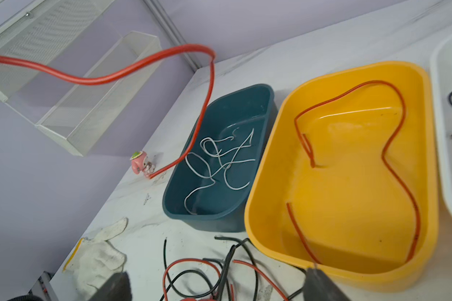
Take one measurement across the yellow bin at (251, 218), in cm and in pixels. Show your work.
Real size: about 17.4 cm
Edge pixels: (268, 139), (439, 192)
Apparent size = sqrt((439 - 268)^2 + (192 - 139)^2) = 179 px
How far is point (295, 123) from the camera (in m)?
0.362
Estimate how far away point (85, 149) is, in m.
0.535
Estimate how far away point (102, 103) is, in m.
0.532
